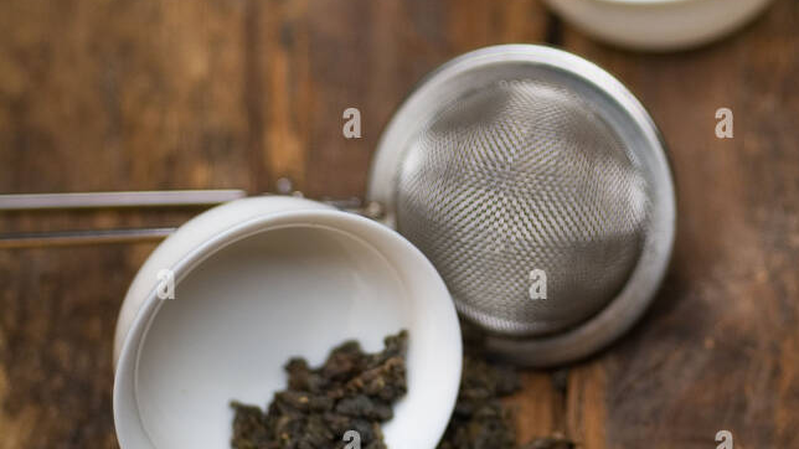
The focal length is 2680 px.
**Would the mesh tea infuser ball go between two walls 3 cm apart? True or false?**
False

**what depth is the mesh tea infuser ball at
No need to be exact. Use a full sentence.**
The mesh tea infuser ball sits 46 cm from the camera.

